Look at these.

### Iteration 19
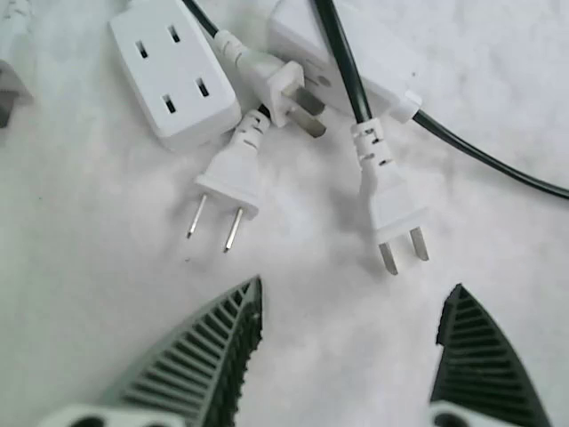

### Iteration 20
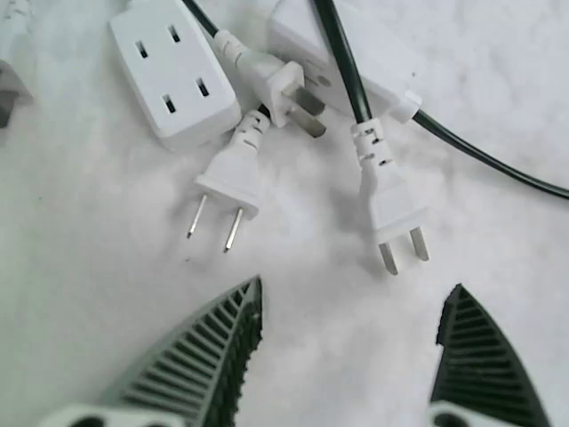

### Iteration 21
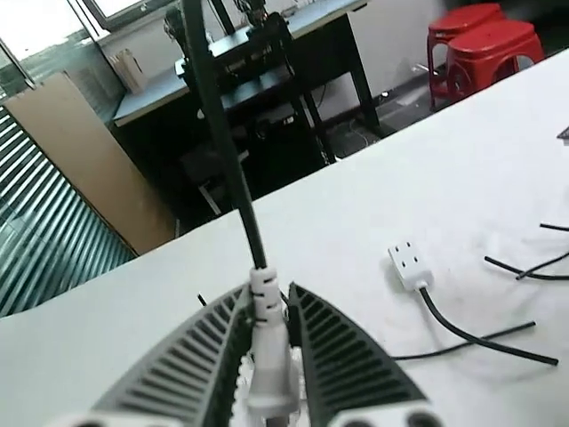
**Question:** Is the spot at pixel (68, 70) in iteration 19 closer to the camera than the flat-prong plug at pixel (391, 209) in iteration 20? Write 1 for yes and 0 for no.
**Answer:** 0

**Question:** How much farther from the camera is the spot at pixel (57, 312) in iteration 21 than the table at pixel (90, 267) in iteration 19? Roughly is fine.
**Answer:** 437 millimetres

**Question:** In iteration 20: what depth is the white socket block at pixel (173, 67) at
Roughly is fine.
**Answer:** around 140 millimetres

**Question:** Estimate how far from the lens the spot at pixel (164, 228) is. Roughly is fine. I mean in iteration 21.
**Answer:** around 1536 millimetres

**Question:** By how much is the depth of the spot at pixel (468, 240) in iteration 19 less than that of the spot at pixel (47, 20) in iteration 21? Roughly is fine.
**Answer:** 1424 millimetres

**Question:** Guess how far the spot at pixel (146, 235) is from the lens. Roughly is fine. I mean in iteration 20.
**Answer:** around 144 millimetres

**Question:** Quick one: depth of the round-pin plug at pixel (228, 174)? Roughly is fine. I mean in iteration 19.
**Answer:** around 141 millimetres

